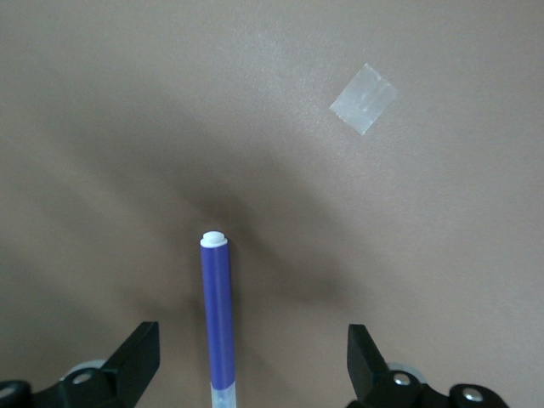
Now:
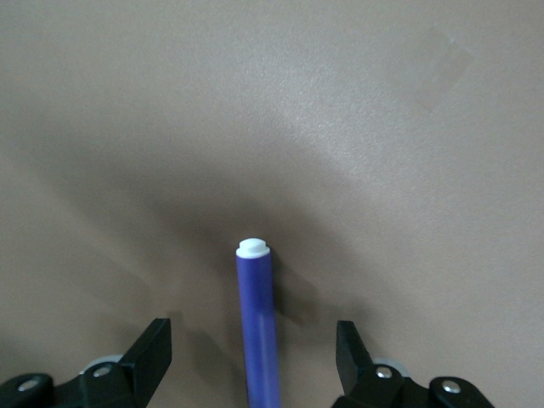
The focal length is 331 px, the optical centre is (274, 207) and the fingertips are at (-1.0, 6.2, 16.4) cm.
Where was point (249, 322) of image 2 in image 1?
[210, 306]
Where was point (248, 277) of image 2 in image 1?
[209, 264]
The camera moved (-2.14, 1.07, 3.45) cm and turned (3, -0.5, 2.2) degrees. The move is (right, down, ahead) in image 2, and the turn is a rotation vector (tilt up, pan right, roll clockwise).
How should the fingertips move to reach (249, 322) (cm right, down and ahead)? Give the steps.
Same point in image 1: (210, 306)
Lens distortion: small
With the camera's turn undone = (210, 306) rotated by (-3, 0.5, -2.2) degrees = (216, 327)
Disparity in x = 216 - 249 = -33 px
Pixels from centre = 216 - 274 = -58 px
Depth = (focal length * move right - pixels from centre * move ahead) / disparity = (331 * (-2.14) - (-58) * 3.45) / (-33) = (-708.34 - (-200.1)) / (-33) = -508.24 / (-33) = 15.4 cm
Right of the camera = (x - centre x) * depth / focal length = (249 - 274) * 15.4 / 331 = -1.2 cm
Down from the camera = (y - centre y) * depth / focal length = (322 - 207) * 15.4 / 331 = 5.4 cm
Offset = (right, down, depth) - fingertips = (-1.2, 5.4, 15.4) - (-1.0, 6.2, 16.4) = (-0.2, -0.8, -1.0) cm
Would the fingertips close on that exact spot? yes
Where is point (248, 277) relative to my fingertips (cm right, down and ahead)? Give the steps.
Same point in image 1: (209, 264)
Lens distortion: small
With the camera's turn undone = (209, 264) rotated by (-3, 0.5, -2.2) degrees = (214, 284)
Disparity in x = 214 - 248 = -34 px
Pixels from centre = 214 - 274 = -60 px
Depth = (focal length * move right - pixels from centre * move ahead) / disparity = (331 * (-2.14) - (-60) * 3.45) / (-34) = (-708.34 - (-207)) / (-34) = -501.34 / (-34) = 14.7 cm
Right of the camera = (x - centre x) * depth / focal length = (248 - 274) * 14.7 / 331 = -1.2 cm
Down from the camera = (y - centre y) * depth / focal length = (277 - 207) * 14.7 / 331 = 3.1 cm
Offset = (right, down, depth) - fingertips = (-1.2, 3.1, 14.7) - (-1.0, 6.2, 16.4) = (-0.2, -3.1, -1.7) cm
Would the fingertips close on that exact spot? no
